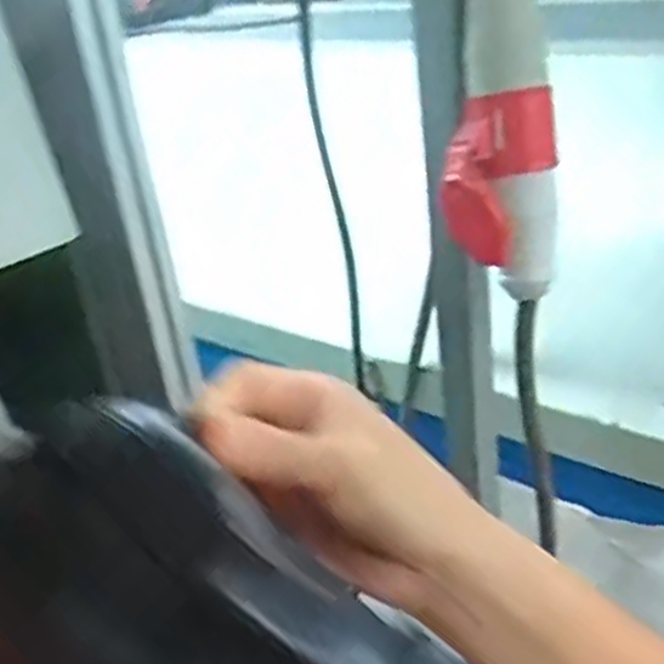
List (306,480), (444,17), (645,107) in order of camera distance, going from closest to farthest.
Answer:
1. (306,480)
2. (444,17)
3. (645,107)

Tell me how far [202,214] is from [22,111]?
55.1cm

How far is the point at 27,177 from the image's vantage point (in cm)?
36.2

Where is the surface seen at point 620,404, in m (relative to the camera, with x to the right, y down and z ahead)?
(0.236, 0.059, 0.684)

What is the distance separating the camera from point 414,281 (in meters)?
0.769

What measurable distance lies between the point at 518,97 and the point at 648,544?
0.425m

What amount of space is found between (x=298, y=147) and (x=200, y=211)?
18.8 centimetres

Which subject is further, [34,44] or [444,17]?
[444,17]

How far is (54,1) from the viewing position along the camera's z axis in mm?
450

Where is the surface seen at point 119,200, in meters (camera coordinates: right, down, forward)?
(-0.120, -0.074, 0.500)

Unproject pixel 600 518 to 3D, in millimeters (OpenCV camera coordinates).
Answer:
(237, 165, 735)

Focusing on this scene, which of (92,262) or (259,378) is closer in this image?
(259,378)

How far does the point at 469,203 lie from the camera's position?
51.0 centimetres

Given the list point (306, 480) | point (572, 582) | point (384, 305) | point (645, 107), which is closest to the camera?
point (306, 480)

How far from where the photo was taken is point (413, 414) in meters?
0.867

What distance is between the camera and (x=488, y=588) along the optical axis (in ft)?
1.026

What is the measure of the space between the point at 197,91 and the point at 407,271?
24.4cm

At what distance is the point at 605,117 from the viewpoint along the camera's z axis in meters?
1.073

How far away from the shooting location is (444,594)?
313mm

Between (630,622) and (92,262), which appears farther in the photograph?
(92,262)

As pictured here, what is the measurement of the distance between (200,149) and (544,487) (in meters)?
0.459

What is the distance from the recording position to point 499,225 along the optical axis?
1.648ft

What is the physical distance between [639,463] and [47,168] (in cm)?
54.5
